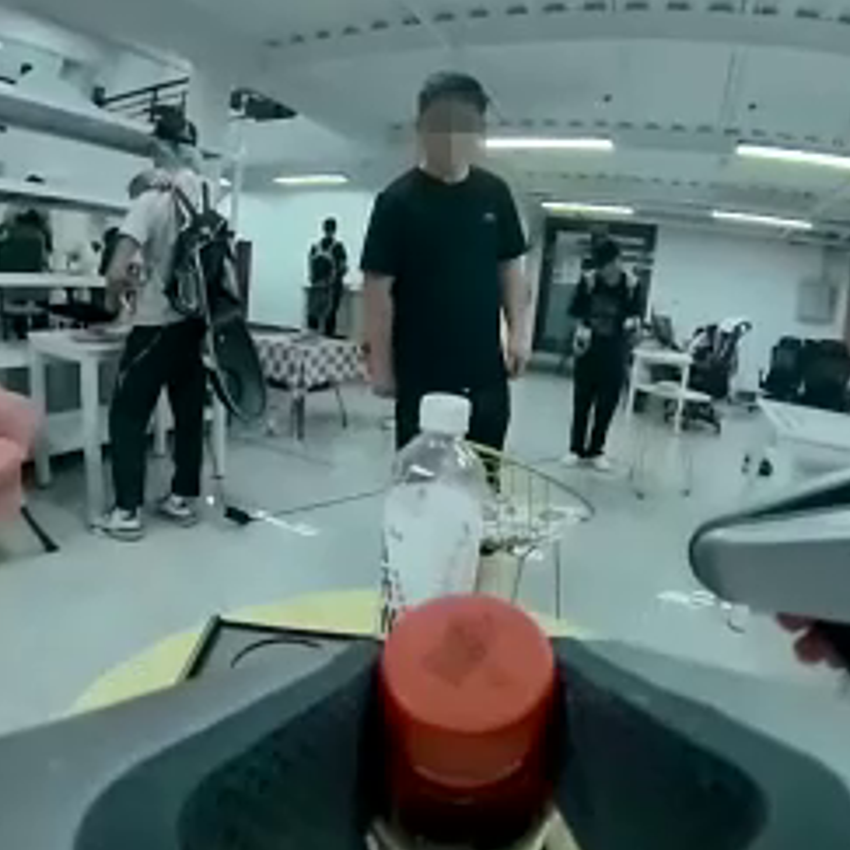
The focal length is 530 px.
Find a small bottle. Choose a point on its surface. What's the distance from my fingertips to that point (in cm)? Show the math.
Where the fingertips would meet: at (483, 629), depth ~ 11.0 cm
Small bottle: at (435, 501), depth ~ 30.7 cm
Ahead = object depth - fingertip depth = 30.7 - 11.0 = 19.7 cm
Right of the fingertips ~ -1.5 cm
Down from the fingertips ~ 1.5 cm
Straight-line distance = sqrt(ahead**2 + right**2 + down**2) = sqrt(19.7**2 + (-1.5)**2 + 1.5**2) = 19.8 cm
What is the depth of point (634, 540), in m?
2.618
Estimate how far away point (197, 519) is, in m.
2.205
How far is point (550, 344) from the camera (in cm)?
542.6
